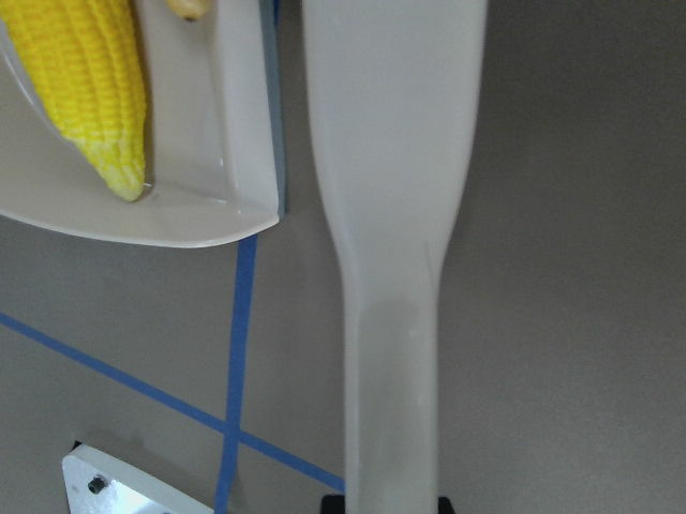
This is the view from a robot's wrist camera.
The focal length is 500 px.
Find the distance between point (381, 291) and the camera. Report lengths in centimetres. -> About 14.8 cm
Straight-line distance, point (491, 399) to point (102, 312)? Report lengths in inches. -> About 9.0 in
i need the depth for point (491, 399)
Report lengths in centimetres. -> About 21.6 cm
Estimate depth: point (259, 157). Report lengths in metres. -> About 0.215 m
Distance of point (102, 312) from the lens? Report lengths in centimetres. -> About 30.1 cm
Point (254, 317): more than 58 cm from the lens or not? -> Nope
